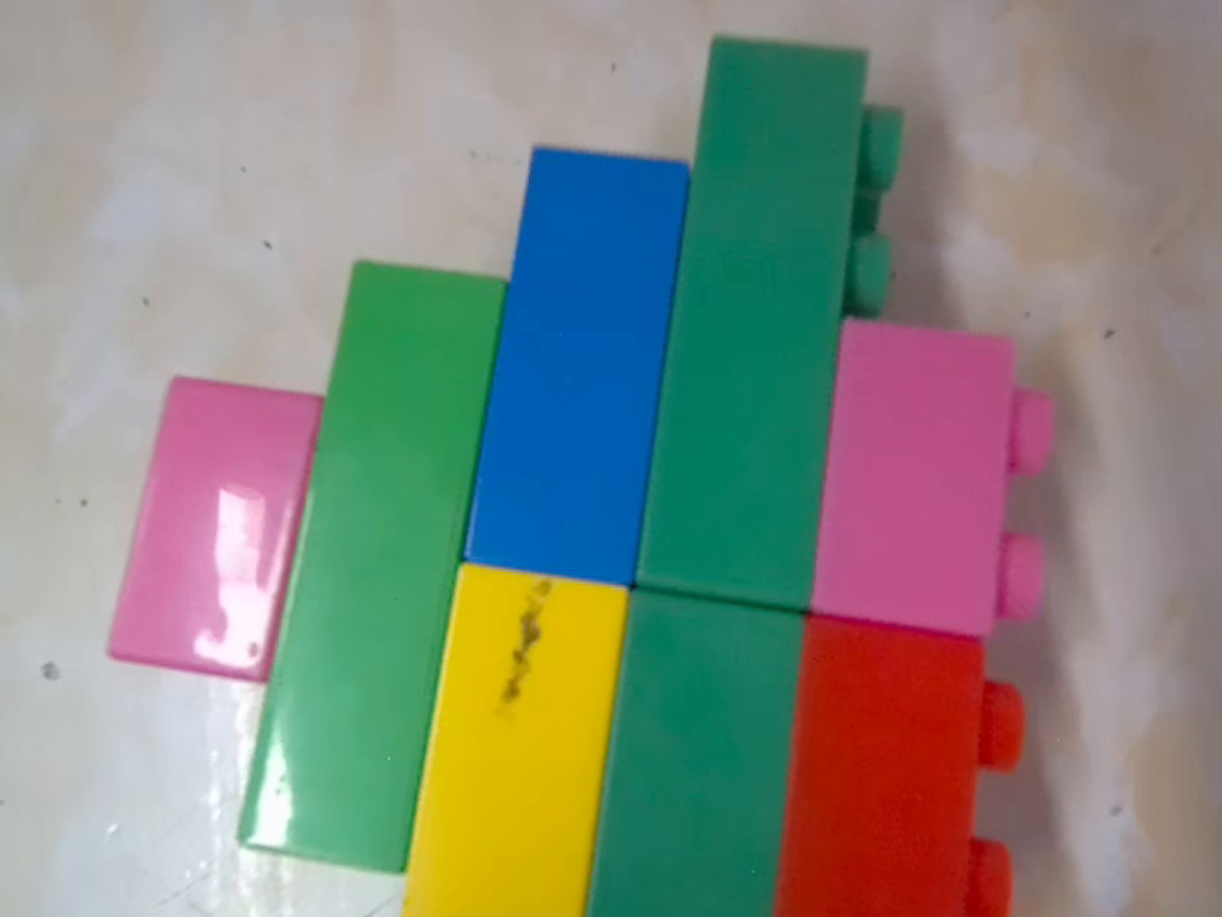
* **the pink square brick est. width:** 0.7 inches
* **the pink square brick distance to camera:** 4.4 inches
